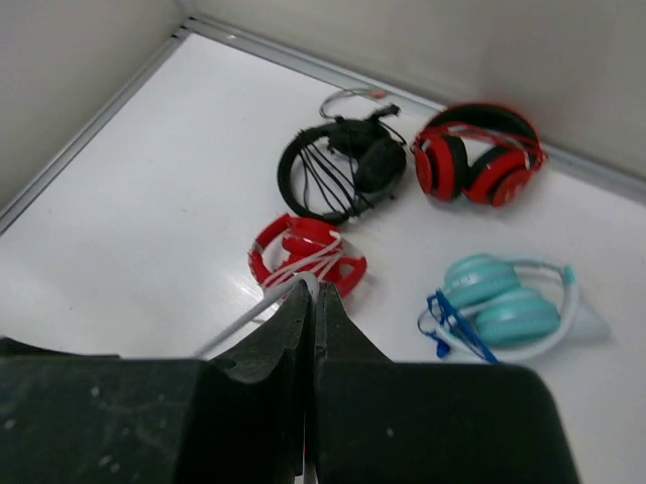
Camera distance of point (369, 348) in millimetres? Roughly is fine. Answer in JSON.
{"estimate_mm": 85}
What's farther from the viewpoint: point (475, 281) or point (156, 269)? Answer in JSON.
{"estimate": "point (156, 269)"}
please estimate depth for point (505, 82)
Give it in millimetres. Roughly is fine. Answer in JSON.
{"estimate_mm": 537}
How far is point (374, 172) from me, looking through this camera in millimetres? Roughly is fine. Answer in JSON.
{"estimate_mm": 532}
